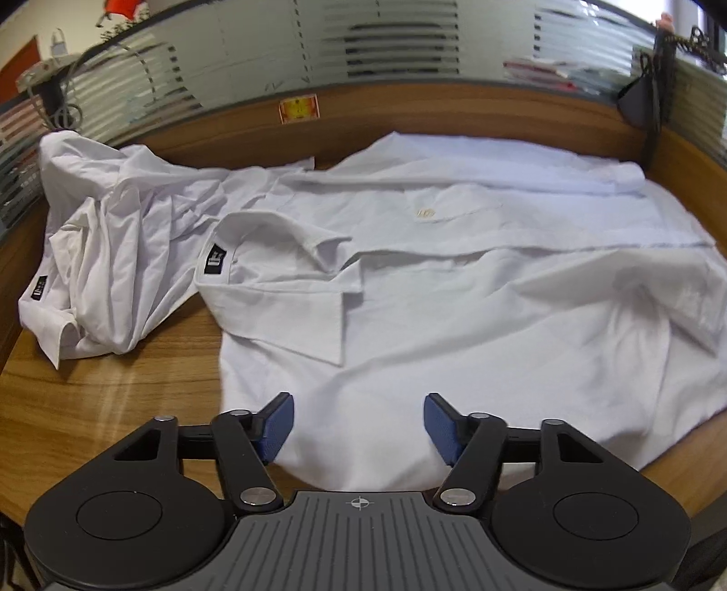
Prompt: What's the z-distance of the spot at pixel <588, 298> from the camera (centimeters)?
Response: 28.3cm

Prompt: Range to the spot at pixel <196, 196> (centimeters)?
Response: 42.1cm

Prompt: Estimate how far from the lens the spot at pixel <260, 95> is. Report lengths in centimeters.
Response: 46.3cm

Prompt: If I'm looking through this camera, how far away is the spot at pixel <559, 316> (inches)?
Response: 10.8in

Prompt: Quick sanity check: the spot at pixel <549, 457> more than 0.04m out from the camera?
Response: Yes

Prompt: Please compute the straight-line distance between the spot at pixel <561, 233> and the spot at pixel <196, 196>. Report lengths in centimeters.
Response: 48.5cm

